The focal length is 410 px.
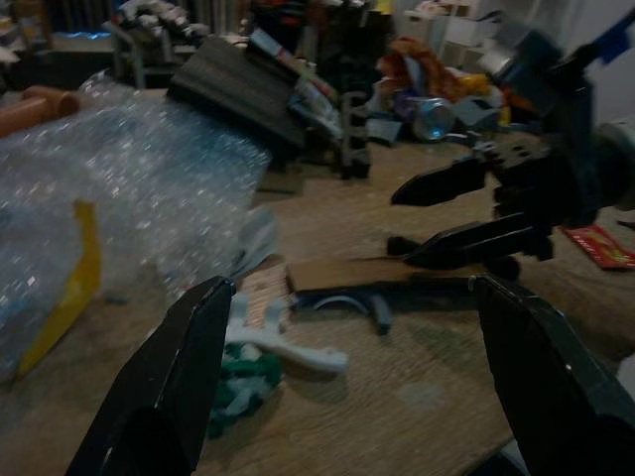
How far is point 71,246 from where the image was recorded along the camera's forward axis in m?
0.229

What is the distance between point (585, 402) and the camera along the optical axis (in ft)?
0.215

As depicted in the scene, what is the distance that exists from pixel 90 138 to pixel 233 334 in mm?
168

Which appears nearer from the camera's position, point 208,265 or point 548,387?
point 548,387

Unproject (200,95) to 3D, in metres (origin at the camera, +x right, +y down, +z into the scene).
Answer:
(-0.111, -0.128, 0.369)

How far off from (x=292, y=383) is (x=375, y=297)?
83 mm

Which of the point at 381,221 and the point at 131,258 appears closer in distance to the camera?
the point at 131,258

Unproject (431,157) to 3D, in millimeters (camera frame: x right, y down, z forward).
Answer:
(143, -104, 535)

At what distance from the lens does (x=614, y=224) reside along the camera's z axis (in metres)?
0.426

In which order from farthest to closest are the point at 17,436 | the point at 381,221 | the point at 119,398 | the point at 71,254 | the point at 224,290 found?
the point at 381,221
the point at 71,254
the point at 17,436
the point at 224,290
the point at 119,398

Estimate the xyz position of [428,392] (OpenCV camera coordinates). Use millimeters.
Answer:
(58, 85, 220)

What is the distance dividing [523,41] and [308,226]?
0.665 feet

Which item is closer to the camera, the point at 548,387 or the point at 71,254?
the point at 548,387

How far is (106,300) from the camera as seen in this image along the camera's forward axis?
0.779 feet

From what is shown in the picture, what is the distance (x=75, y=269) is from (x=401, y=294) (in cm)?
20.4

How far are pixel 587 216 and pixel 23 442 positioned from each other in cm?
32.0

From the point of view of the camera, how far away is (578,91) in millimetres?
223

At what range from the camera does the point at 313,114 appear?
0.449 metres

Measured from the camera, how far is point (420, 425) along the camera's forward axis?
20.2 cm

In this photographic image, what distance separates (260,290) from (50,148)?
156 mm

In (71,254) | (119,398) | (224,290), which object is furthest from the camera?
(71,254)

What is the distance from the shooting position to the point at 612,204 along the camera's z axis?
0.257 m

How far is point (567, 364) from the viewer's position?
7.1cm
